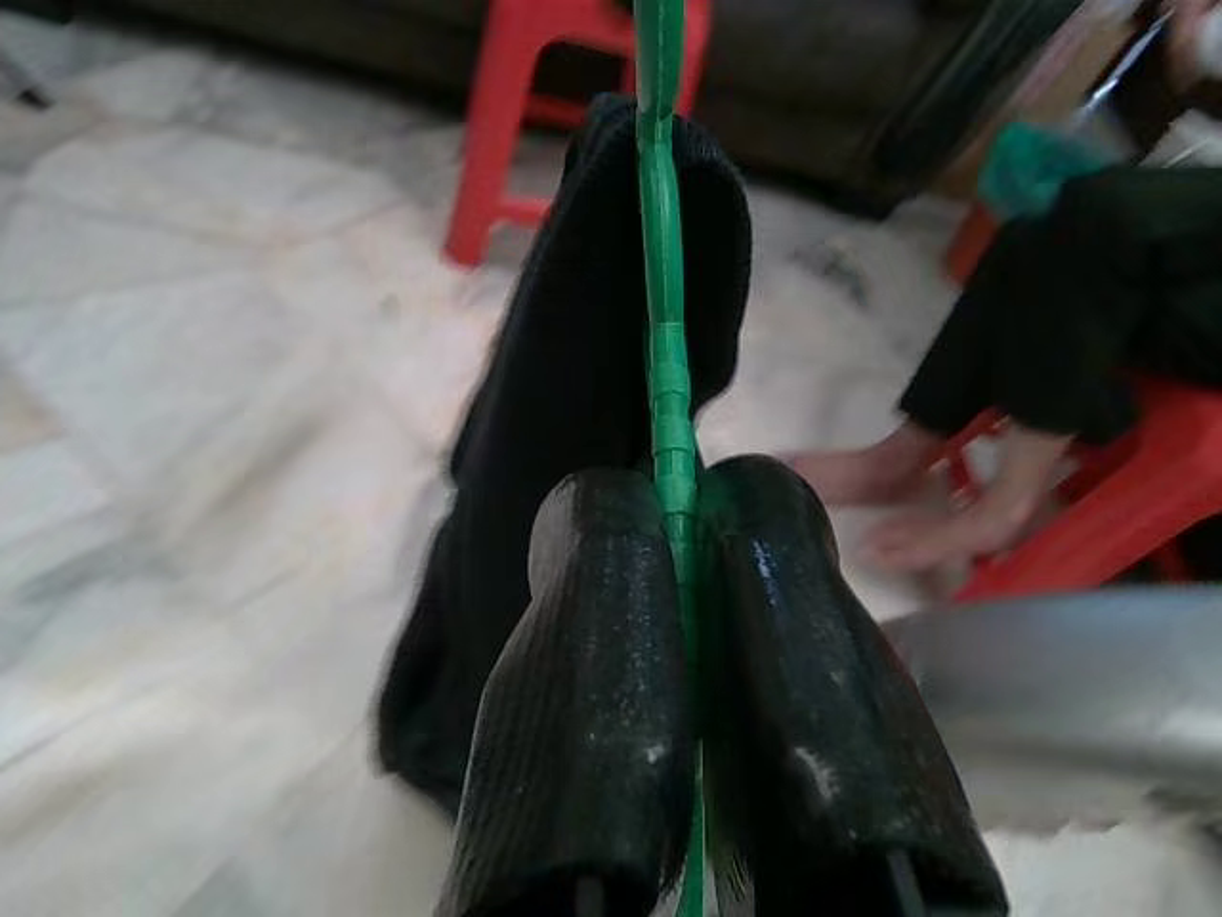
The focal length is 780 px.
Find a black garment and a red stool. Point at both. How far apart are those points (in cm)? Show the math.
Black garment: at (1089, 291), depth ≈ 84.1 cm
Red stool: at (520, 27), depth ≈ 95.6 cm
Difference in the image plane ≈ 72.4 cm
Depth difference = 95.6 - 84.1 = 11.5 cm
Total distance = √(difference in the image plane² + depth difference²) = √(72.4² + 11.5²) = 73.3 cm
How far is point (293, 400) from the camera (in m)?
1.00
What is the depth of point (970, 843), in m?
0.06
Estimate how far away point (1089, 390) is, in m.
0.88
